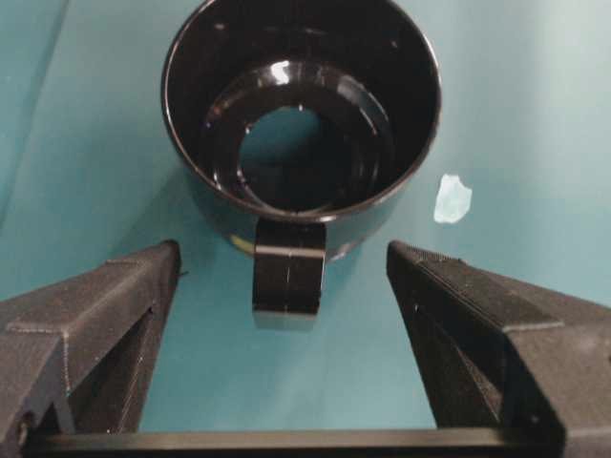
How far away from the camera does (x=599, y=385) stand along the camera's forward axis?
3.48 inches

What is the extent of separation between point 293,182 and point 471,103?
0.074 meters

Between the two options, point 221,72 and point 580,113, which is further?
point 580,113

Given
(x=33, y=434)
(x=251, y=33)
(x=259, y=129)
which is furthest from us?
(x=259, y=129)

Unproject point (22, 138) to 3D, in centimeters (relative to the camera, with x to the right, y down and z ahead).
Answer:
(-9.7, -3.1, 21.5)

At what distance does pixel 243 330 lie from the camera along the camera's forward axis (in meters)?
0.198

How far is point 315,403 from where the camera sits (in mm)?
192

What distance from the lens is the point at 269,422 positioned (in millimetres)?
190

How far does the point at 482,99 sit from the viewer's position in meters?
0.224

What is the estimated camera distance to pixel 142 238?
0.206 metres

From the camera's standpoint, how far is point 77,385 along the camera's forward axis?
0.096 metres

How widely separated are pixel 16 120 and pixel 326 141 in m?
0.111

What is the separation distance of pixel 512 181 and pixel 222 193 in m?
0.116

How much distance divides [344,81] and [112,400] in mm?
124

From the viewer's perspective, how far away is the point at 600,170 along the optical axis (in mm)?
217

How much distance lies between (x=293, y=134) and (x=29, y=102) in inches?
3.83

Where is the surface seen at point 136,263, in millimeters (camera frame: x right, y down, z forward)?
(-35, 9, 135)

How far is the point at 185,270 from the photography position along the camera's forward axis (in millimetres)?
203

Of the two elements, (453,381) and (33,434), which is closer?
(33,434)

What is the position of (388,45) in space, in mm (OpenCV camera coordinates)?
(27, -52, 175)

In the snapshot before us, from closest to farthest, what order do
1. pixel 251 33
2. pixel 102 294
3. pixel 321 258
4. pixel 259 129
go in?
pixel 102 294
pixel 321 258
pixel 251 33
pixel 259 129

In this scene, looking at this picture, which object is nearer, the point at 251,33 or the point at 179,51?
the point at 179,51

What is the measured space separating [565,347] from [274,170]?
12.9 centimetres
